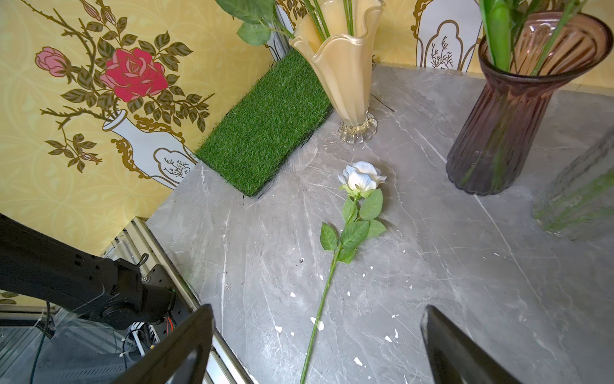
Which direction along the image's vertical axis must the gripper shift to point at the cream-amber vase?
Up.
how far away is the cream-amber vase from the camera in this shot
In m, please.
0.318 metres.
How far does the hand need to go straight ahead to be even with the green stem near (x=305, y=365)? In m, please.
0.120 metres.
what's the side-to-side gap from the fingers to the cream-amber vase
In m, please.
Right by 0.032 metres.
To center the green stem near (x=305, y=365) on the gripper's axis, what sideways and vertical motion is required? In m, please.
Left by 0.014 metres; down by 0.276 metres.
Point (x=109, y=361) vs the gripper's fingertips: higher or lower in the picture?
Lower.
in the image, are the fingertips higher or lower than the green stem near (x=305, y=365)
Higher.
